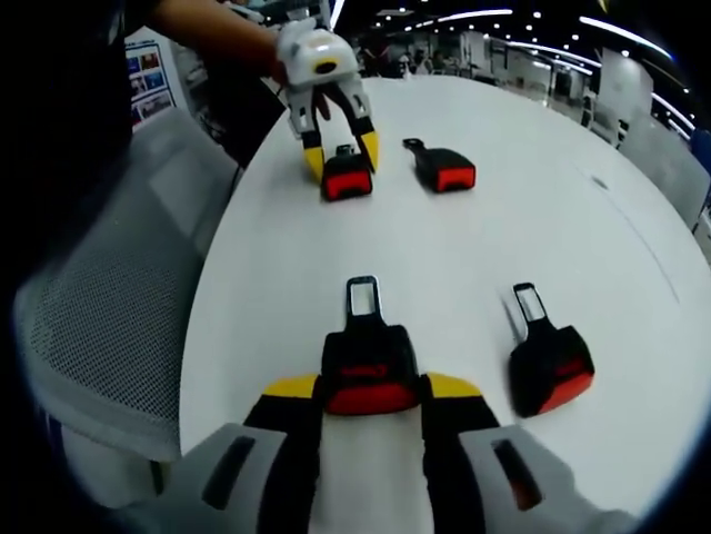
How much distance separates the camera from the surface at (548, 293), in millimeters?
140
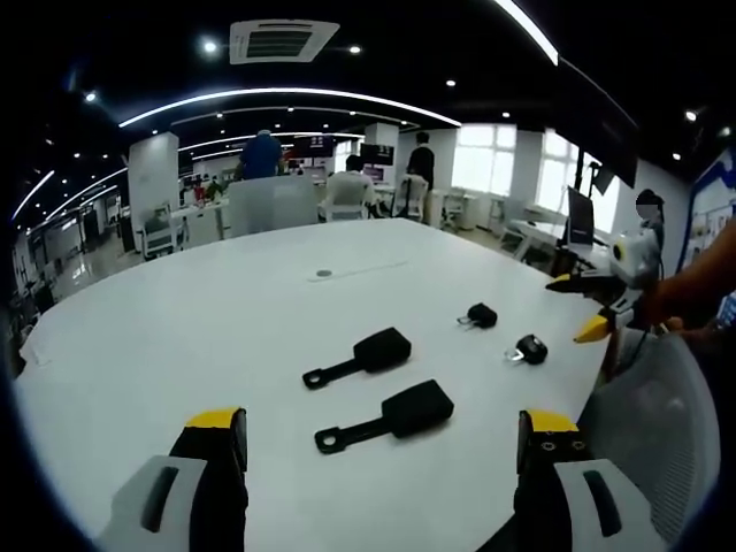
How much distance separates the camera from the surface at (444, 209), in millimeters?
4219
